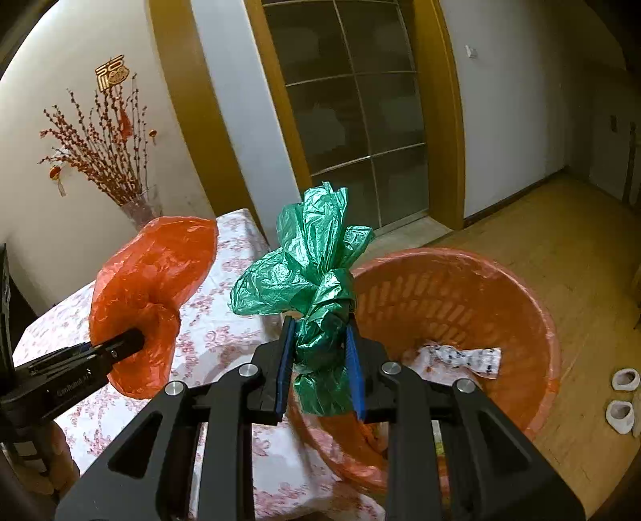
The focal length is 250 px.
Query: closer one? point (450, 73) / the green plastic bag located at (316, 289)
(A) the green plastic bag located at (316, 289)
(B) point (450, 73)
Result: A
Query: What depth would a depth sensor at the camera report for point (404, 332)?
(A) 0.617 metres
(B) 1.713 metres
(C) 1.028 metres
(D) 0.370 metres
Result: D
Query: i need the depth for point (495, 265)
(A) 0.156 metres
(B) 0.391 metres
(C) 0.247 metres
Result: C
Query: Between point (307, 131) and point (255, 119), which is further from where the shot was taken?
(A) point (255, 119)
(B) point (307, 131)
Result: B
